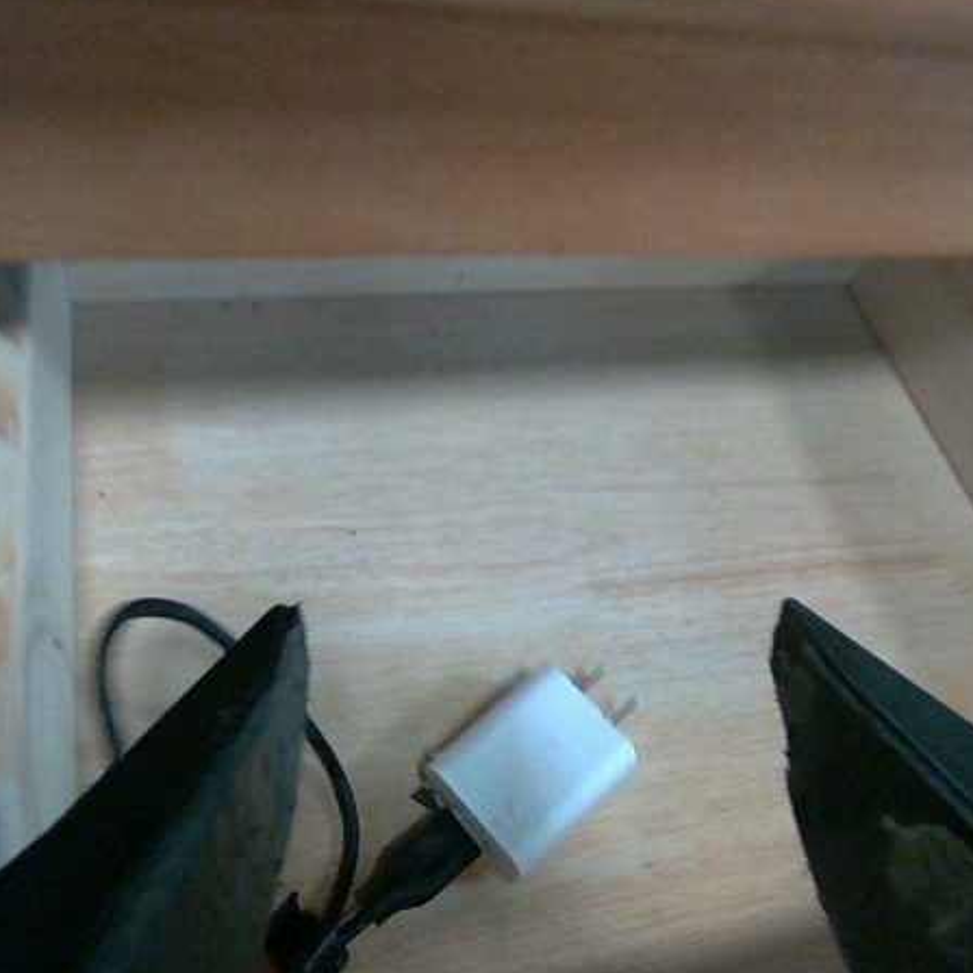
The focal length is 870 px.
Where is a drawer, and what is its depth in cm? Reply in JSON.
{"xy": [502, 468], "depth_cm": 31.8}
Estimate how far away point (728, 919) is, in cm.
24.7
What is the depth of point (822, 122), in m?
0.183
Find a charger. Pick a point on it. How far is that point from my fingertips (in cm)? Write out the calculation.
Where the fingertips would meet: at (518, 653), depth ≈ 10.2 cm
Charger: at (541, 756), depth ≈ 24.3 cm
Forward = object depth - fingertip depth = 24.3 - 10.2 = 14.1 cm
Right of the fingertips ≈ 1.9 cm
Down from the fingertips ≈ 5.9 cm
Distance = sqrt(forward^2 + right^2 + down^2) = sqrt(14.1^2 + 1.9^2 + 5.9^2) = 15.4 cm
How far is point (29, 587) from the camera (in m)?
0.189
